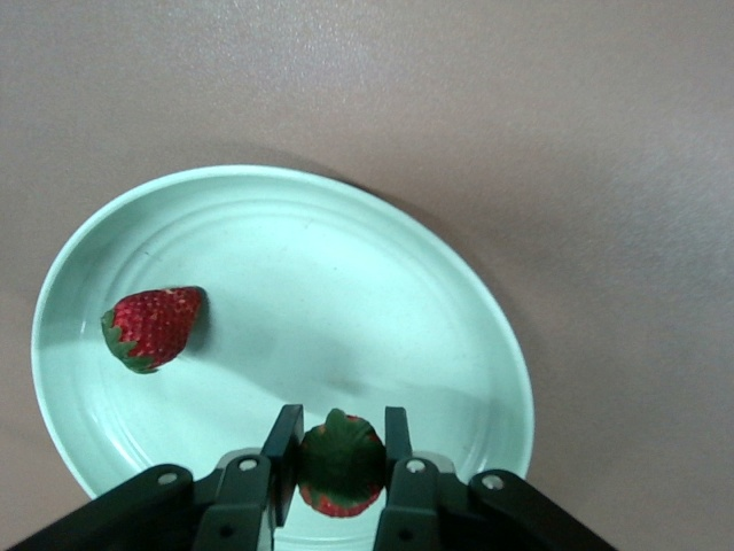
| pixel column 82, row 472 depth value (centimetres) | 20 |
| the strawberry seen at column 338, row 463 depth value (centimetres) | 14 |
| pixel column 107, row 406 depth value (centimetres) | 19 |
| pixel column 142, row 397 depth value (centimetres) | 19 |
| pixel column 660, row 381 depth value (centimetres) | 17 |
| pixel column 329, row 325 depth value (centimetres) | 17 |
